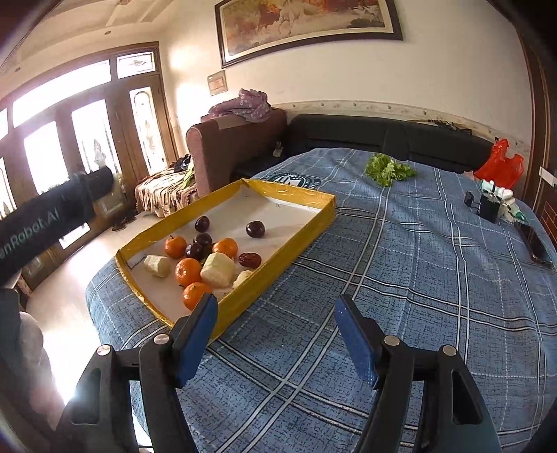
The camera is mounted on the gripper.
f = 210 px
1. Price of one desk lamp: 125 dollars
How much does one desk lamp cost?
One desk lamp costs 125 dollars.
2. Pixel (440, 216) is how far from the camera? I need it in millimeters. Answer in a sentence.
The camera is 321 millimeters from pixel (440, 216).
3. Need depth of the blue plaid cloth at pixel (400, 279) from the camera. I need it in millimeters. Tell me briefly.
Close to 234 millimeters.
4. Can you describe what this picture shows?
A dark two-fingered gripper reaches over a table with a blue checked cover, where a yellow-rimmed tray holds orange, dark brown and pale items, with a sofa and glass-paned doors behind.
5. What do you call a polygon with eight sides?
A polygon with eight sides is called an octagon.
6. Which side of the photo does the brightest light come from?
The brightest light comes from the left, through the glass panes.
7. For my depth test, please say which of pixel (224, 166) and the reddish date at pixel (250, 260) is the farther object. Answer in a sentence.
I think pixel (224, 166).
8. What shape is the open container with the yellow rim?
It is rectangular.
